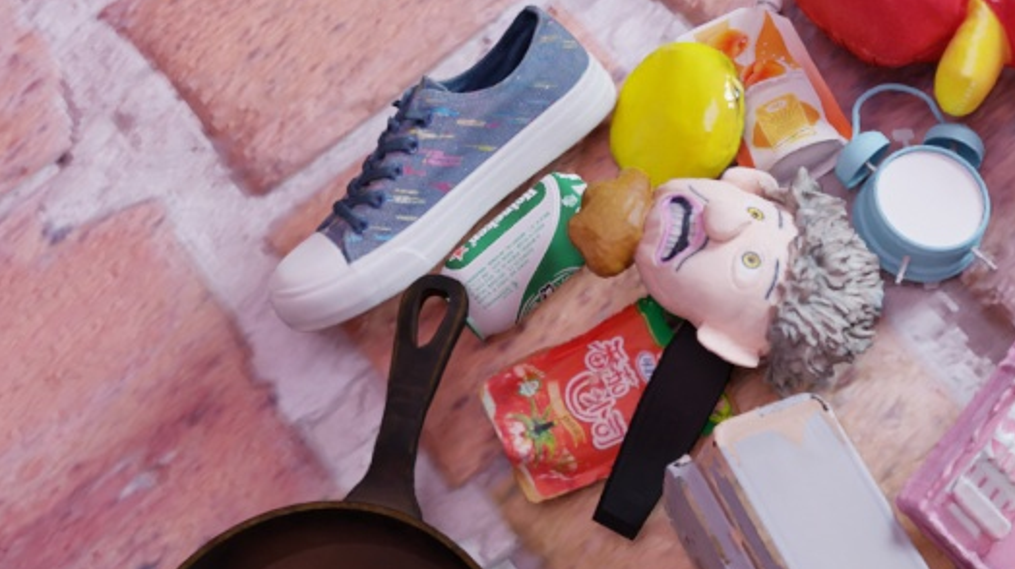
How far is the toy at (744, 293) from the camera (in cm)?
95.2
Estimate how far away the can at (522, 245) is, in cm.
100.3
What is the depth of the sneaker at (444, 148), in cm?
100.6
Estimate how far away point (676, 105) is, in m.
1.002
